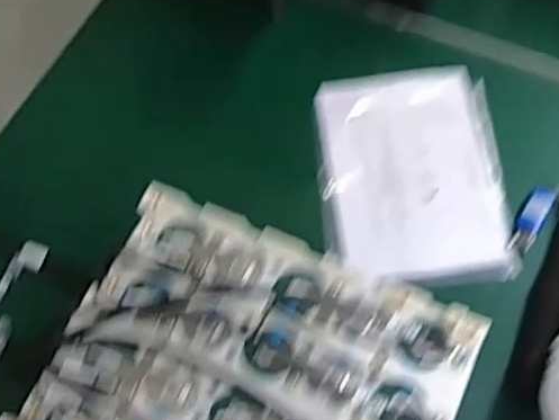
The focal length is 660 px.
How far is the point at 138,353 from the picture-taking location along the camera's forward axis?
0.417m

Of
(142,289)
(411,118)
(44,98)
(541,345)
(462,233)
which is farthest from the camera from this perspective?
(44,98)

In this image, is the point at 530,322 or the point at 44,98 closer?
the point at 530,322

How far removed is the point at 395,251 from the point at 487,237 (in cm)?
8.6

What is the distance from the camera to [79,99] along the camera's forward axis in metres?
0.712

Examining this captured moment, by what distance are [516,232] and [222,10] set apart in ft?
1.159

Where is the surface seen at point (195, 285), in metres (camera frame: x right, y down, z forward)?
(-0.053, 0.049, 0.433)

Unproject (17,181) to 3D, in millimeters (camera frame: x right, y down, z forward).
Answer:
(-252, -26, 692)

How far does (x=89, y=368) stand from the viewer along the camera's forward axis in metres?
0.415

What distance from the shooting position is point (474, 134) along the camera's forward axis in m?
0.635

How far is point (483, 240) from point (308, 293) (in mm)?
229

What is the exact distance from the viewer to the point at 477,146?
63.0 cm

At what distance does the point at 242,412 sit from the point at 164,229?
0.439 ft

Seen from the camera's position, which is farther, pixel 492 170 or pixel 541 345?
pixel 492 170

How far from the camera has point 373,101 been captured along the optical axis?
2.138ft

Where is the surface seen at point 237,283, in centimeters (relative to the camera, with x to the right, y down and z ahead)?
(-2.6, 4.8, 43.5)

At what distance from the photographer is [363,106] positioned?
0.650m

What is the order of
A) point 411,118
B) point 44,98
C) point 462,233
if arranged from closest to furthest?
point 462,233
point 411,118
point 44,98

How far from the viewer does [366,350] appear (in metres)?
0.402

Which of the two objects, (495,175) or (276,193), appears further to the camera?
(276,193)

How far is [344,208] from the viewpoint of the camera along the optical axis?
1.985 ft

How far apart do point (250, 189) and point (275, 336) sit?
281mm

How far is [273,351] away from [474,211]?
27.8 cm
